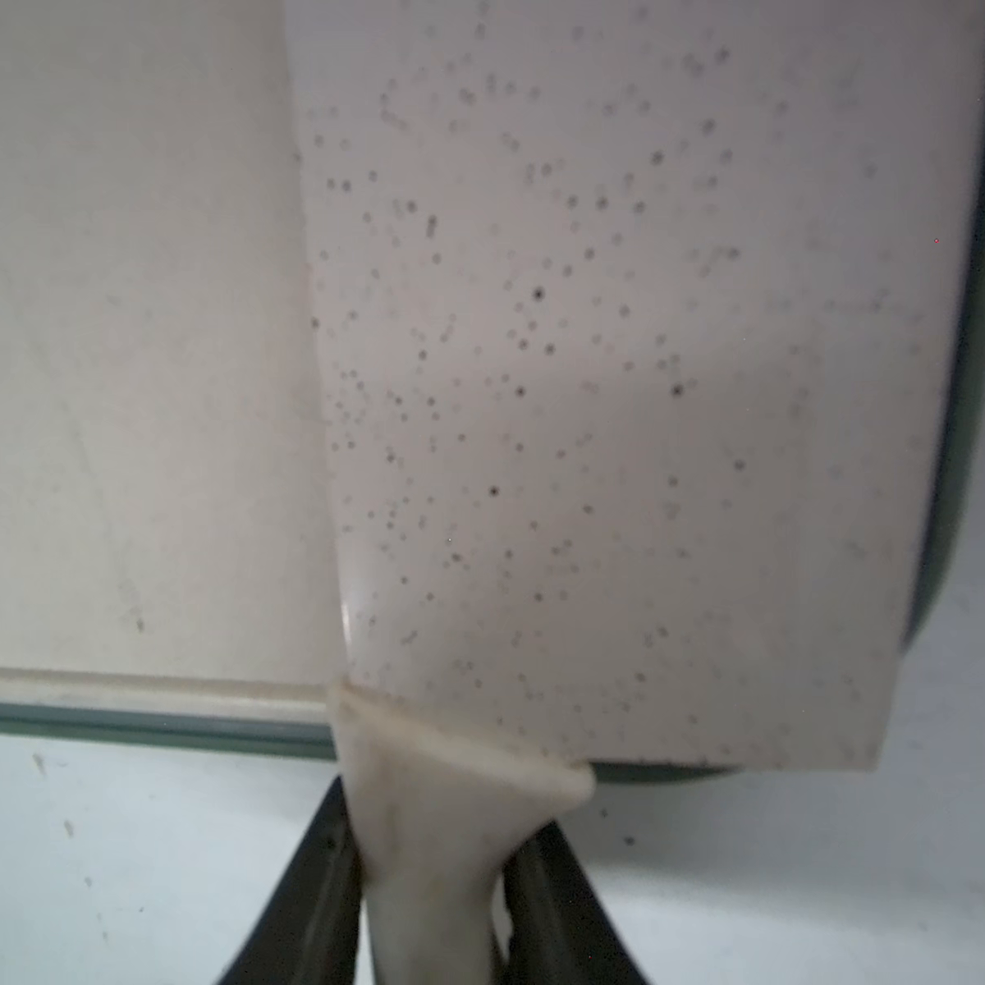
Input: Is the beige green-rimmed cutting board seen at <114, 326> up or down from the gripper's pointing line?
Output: Up.
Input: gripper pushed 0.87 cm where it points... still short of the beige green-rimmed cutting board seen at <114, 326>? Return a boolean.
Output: True
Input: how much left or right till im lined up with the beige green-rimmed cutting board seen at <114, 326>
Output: Left: 1.8 in.
